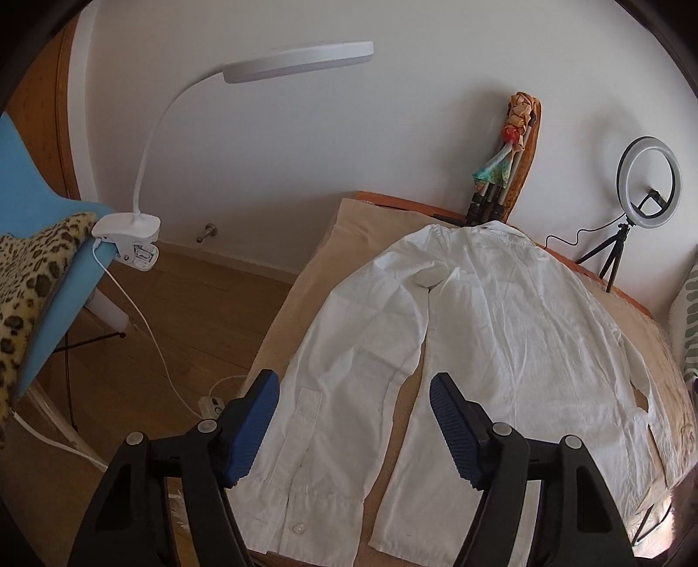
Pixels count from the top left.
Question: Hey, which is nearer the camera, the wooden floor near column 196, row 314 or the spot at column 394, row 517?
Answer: Measured from the camera, the closer of the wooden floor near column 196, row 314 and the spot at column 394, row 517 is the spot at column 394, row 517.

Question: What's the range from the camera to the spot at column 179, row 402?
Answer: The estimated depth of the spot at column 179, row 402 from the camera is 20 inches.

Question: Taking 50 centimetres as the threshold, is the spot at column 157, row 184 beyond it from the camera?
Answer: Yes.

